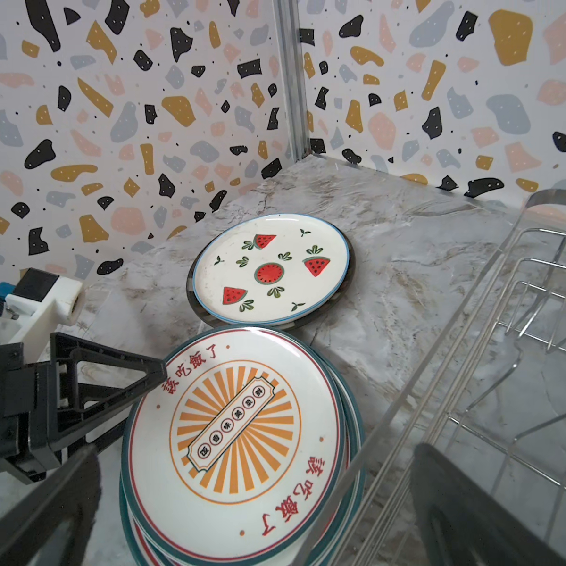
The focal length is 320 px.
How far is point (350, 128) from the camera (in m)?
0.623
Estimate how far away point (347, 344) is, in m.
0.341
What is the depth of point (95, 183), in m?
0.535
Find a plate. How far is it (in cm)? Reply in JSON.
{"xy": [270, 268], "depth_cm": 42.6}
